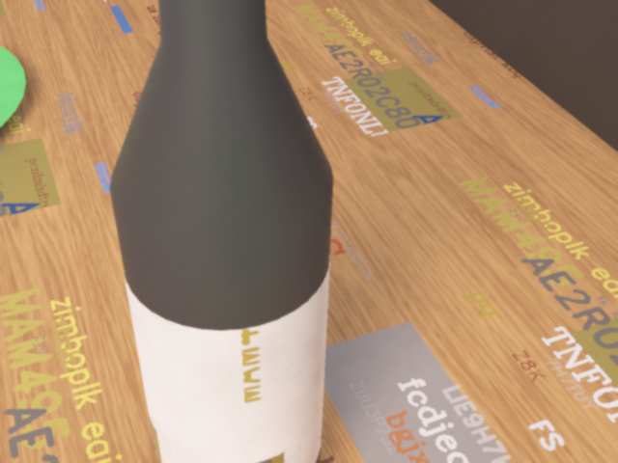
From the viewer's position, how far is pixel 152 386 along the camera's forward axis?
1.003ft

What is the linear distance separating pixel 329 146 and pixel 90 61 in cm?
25.1

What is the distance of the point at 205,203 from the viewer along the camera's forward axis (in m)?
0.239

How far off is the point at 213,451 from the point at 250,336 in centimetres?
6.7

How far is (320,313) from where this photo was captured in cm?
29.3

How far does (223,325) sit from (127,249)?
40 millimetres

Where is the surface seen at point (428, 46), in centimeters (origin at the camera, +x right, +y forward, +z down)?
(11.3, 75.4, -17.5)

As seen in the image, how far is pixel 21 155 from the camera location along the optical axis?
0.603 m

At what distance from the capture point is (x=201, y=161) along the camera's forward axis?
0.235 metres

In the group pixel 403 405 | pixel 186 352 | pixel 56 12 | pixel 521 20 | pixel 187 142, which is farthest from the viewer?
pixel 56 12

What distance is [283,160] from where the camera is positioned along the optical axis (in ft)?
0.800

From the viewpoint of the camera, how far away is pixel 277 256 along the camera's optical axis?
9.91 inches

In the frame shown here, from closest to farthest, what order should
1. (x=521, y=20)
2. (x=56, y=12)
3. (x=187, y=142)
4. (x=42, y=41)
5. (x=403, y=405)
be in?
(x=187, y=142) < (x=403, y=405) < (x=521, y=20) < (x=42, y=41) < (x=56, y=12)

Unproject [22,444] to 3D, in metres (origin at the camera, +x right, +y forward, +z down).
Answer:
(-0.146, 0.406, 0.109)

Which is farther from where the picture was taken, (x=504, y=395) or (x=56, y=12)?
(x=56, y=12)

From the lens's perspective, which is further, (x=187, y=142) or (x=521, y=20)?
(x=521, y=20)

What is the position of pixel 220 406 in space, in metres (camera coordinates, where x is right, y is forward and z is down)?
(-0.032, 0.292, 0.064)

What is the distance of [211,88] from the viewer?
9.01 inches

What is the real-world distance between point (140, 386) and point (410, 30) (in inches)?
19.10

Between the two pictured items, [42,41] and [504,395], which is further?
[42,41]

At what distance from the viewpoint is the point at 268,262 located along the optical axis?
0.252 m

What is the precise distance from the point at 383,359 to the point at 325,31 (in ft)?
1.374

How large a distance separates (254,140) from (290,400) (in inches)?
4.48
